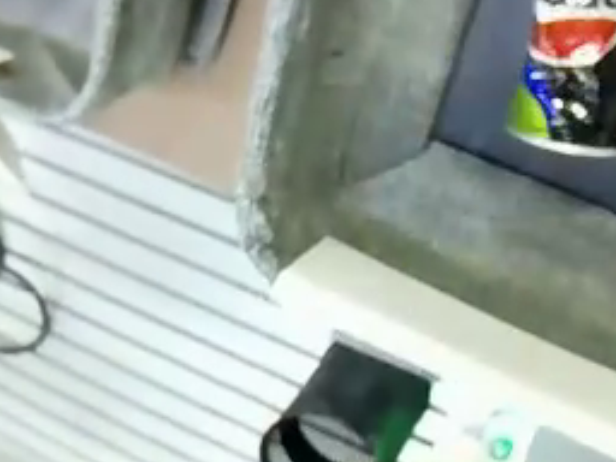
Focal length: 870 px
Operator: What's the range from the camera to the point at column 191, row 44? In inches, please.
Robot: Roughly 14.3 inches.
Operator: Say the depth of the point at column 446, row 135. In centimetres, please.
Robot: Roughly 33.6 centimetres.
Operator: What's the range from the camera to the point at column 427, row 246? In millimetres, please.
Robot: Roughly 325 millimetres.
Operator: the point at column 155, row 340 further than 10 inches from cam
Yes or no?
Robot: Yes.
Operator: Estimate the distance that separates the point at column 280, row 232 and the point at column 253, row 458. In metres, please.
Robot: Roughly 0.420 metres.
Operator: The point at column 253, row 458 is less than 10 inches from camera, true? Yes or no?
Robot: No.
